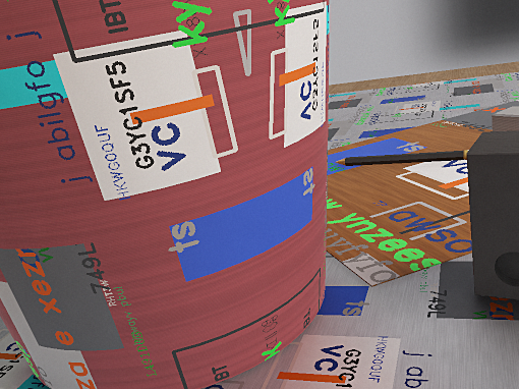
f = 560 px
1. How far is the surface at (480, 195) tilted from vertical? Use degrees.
0
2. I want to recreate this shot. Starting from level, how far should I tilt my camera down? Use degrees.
18
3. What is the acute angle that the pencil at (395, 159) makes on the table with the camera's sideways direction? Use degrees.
22
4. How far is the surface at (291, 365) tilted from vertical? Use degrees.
90
